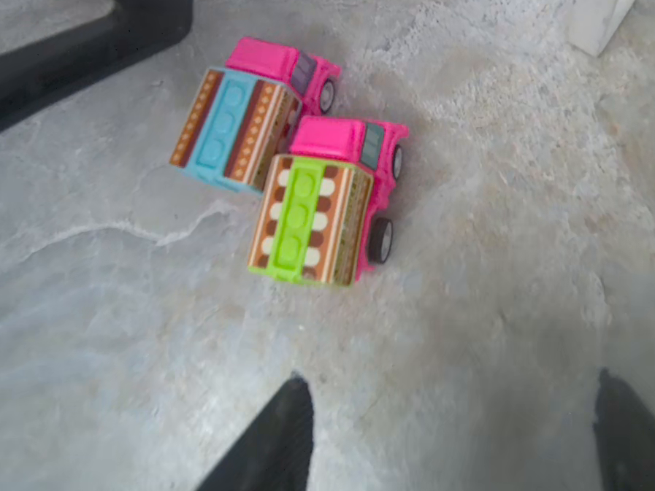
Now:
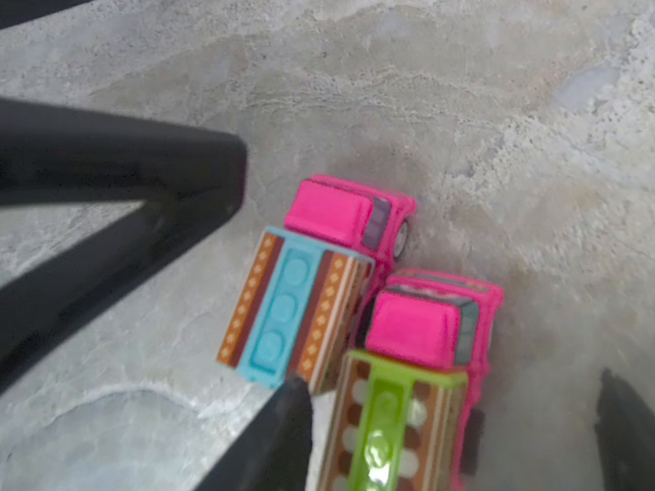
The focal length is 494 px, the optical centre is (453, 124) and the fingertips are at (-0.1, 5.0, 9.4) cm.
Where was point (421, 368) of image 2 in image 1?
[332, 159]
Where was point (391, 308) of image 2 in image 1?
[311, 124]
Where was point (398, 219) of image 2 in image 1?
[323, 75]
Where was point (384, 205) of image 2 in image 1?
[310, 60]
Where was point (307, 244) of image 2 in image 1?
[243, 76]
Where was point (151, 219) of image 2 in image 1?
[117, 18]
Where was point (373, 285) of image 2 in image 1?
[299, 116]
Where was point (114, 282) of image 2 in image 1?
[88, 64]
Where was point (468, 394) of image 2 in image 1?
[374, 192]
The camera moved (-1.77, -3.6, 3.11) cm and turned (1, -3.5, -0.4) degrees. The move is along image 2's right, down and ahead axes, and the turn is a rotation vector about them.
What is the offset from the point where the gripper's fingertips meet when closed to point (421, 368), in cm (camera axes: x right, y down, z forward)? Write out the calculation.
Match in image 1: (332, 159)
Lens distortion: small
Corrected for the turn = (332, 159) rotated by (-1, 3.5, 0.4) degrees = (363, 166)
Shift in y = 166 − 368 = -202 px
Pixels from centre = 166 − 124 = 42 px
Depth = (focal length × move down − pixels from centre × move ahead) ÷ shift = (494 × (-3.6) − 42 × 3.11) ÷ (-202) = (-1778.4 − 130.62) ÷ (-202) = -1909.02 ÷ (-202) = 9.5 cm
Right of the camera ≈ -0.6 cm
Down from the camera ≈ 4.4 cm
Offset = (right, down, depth) − fingertips = (-0.6, 4.4, 9.5) − (-0.1, 5.0, 9.4) = (-0.5, -0.6, 0.1) cm
If I closed now, would that point be between the fingertips? yes
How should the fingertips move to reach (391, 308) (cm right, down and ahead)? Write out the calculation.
Match in image 1: (311, 124)
Lens distortion: small
Corrected for the turn = (311, 124) rotated by (-1, 3.5, 0.4) degrees = (343, 132)
Shift in y = 132 − 308 = -176 px
Pixels from centre = 132 − 124 = 8 px
Depth = (focal length × move down − pixels from centre × move ahead) ÷ shift = (494 × (-3.6) − 8 × 3.11) ÷ (-176) = (-1778.4 − 24.88) ÷ (-176) = -1803.28 ÷ (-176) = 10.2 cm
Right of the camera ≈ -1.3 cm
Down from the camera ≈ 3.6 cm
Offset = (right, down, depth) − fingertips = (-1.3, 3.6, 10.2) − (-0.1, 5.0, 9.4) = (-1.2, -1.4, 0.8) cm
If I closed now, would that point be between the fingertips? maybe
